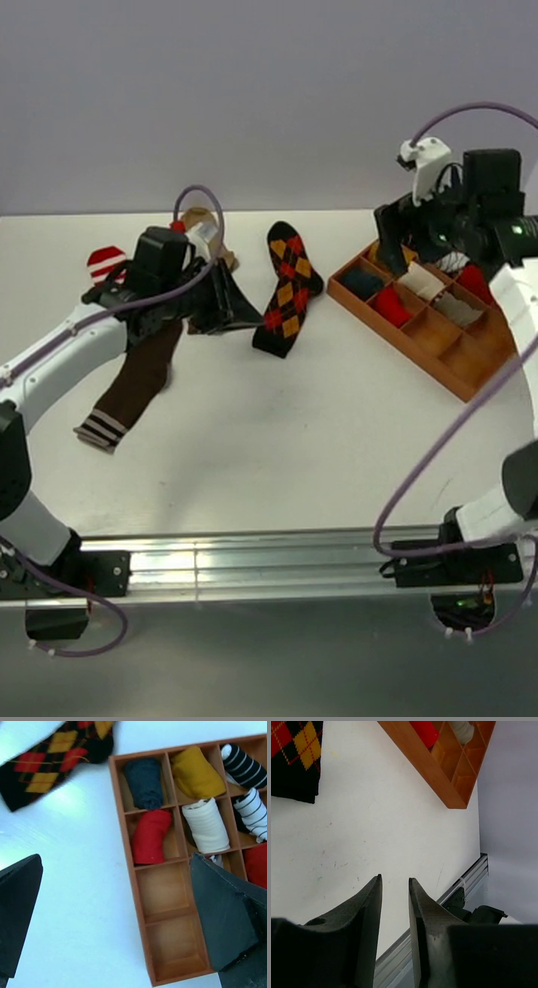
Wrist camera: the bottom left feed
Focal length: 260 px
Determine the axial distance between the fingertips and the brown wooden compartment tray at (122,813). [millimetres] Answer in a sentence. Moving straight along its axis, the tool tip reaches the level of the brown wooden compartment tray at (122,813) after 185 mm.
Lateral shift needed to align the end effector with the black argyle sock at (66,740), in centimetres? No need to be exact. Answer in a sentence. The left/right displacement of the black argyle sock at (66,740) relative to the tool tip is 9 cm left.
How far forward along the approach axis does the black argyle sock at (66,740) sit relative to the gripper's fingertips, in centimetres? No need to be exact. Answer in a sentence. Ignoring sideways offset, the black argyle sock at (66,740) is ahead of the fingertips along the approach axis by 30 cm.
